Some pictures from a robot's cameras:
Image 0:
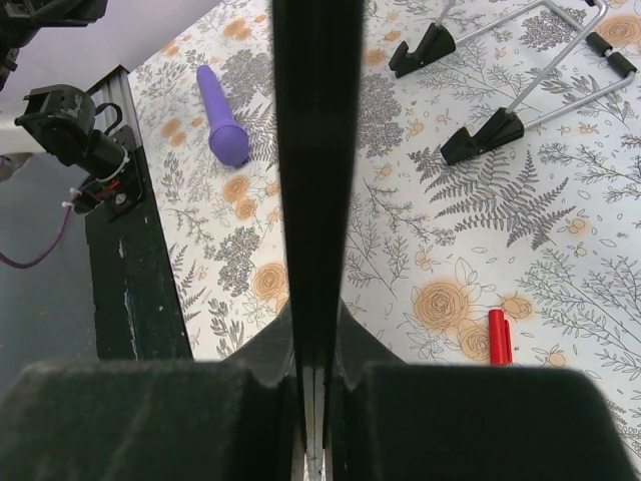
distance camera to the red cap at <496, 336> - 29 centimeters
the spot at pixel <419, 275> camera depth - 34 centimeters
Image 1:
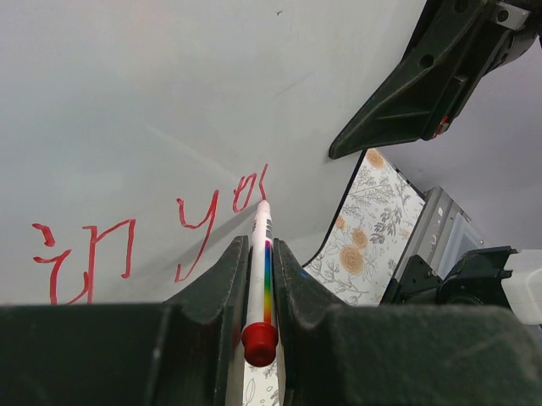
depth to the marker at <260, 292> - 10 centimeters
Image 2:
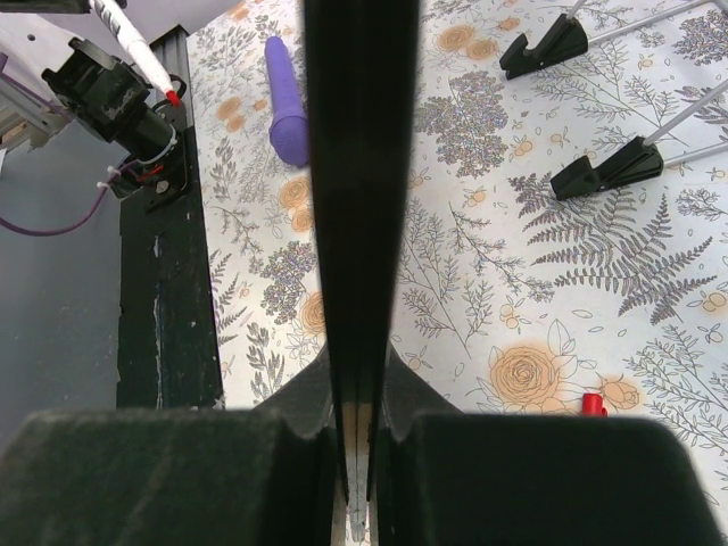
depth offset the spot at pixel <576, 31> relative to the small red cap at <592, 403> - 11 centimeters
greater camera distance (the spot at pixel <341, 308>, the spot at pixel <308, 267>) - the spot at pixel <308, 267>
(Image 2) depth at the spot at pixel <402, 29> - 4 centimeters
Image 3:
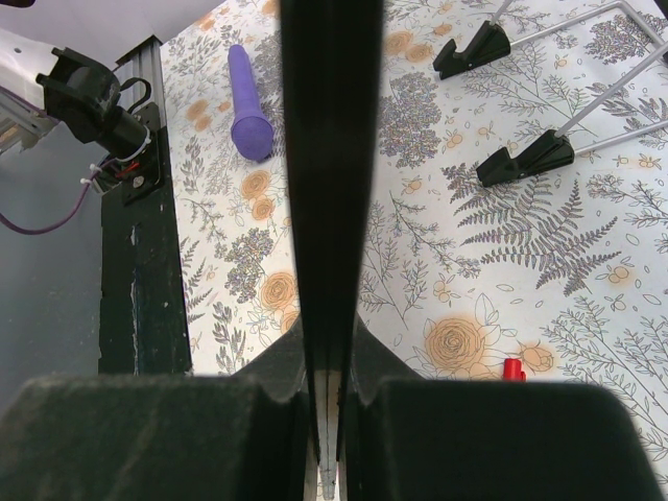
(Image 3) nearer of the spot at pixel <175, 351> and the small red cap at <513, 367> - the small red cap at <513, 367>
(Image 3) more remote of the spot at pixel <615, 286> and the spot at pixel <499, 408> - the spot at pixel <615, 286>
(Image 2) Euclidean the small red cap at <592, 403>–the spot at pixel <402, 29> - 28 centimeters
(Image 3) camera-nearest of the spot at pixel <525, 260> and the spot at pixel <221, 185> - the spot at pixel <525, 260>
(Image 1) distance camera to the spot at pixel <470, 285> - 35 centimeters
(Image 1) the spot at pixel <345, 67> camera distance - 19 centimeters
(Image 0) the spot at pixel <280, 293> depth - 39 centimeters
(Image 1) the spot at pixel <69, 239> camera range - 14 centimeters
